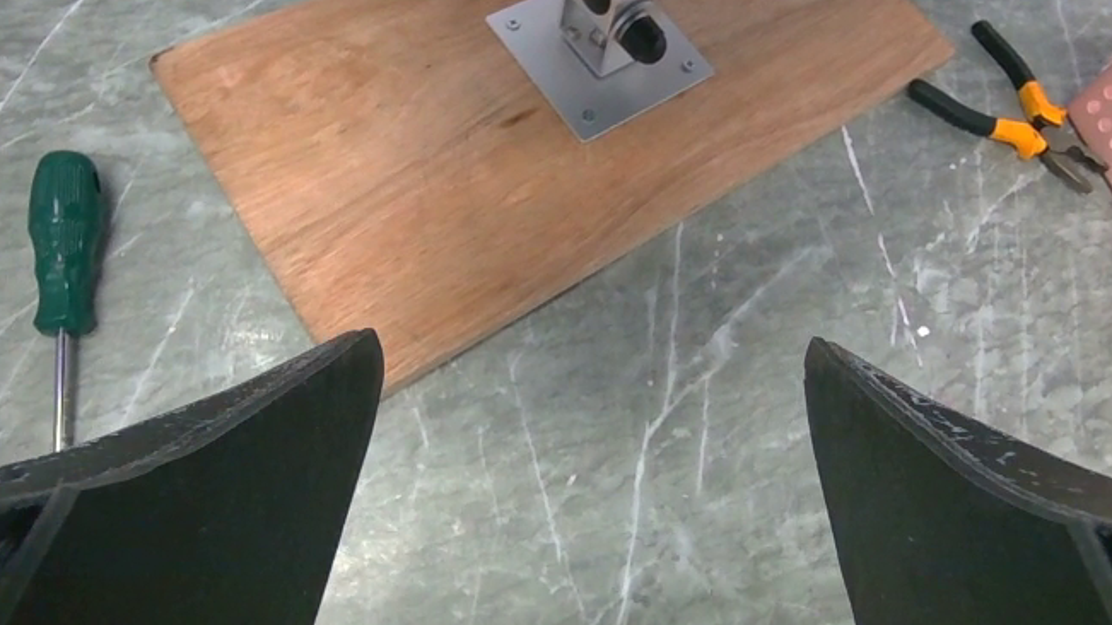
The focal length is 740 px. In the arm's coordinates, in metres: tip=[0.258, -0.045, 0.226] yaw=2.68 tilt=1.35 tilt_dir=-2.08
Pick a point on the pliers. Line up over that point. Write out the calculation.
Pliers: pixel (1024, 134)
Where the gripper would land: (516, 508)
Offset right in the image ≈ 0.310 m
Offset up in the image ≈ 0.240 m
Image right, in the arm's axes = (cos(yaw), sin(yaw)) = (cos(2.68), sin(2.68)) = (-0.895, 0.445)
Image up, in the arm's axes = (-sin(yaw), cos(yaw)) = (-0.445, -0.895)
Move = offset right × image right + offset up × image up = 0.310 × (-0.895, 0.445) + 0.240 × (-0.445, -0.895) = (-0.384, -0.077) m
Goal = tip + move = (0.258, -0.045) + (-0.384, -0.077) = (-0.126, -0.122) m
Length of the move = √((-0.384)² + (-0.077)²) = 0.392 m
Lined up before the move (within 0.02 m)? 0.392 ≥ 0.02, so no
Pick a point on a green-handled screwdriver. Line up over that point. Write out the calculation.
Green-handled screwdriver: pixel (67, 209)
Where the gripper would land: (516, 508)
Offset right in the image ≈ -0.214 m
Offset up in the image ≈ 0.119 m
Image right, in the arm's axes = (cos(yaw), sin(yaw)) = (cos(2.68), sin(2.68)) = (-0.895, 0.445)
Image up, in the arm's axes = (-sin(yaw), cos(yaw)) = (-0.445, -0.895)
Move = offset right × image right + offset up × image up = -0.214 × (-0.895, 0.445) + 0.119 × (-0.445, -0.895) = (0.139, -0.202) m
Goal = tip + move = (0.258, -0.045) + (0.139, -0.202) = (0.397, -0.247) m
Length of the move = √(0.139² + (-0.202)²) = 0.245 m
Lined up before the move (within 0.02 m)? 0.245 ≥ 0.02, so no
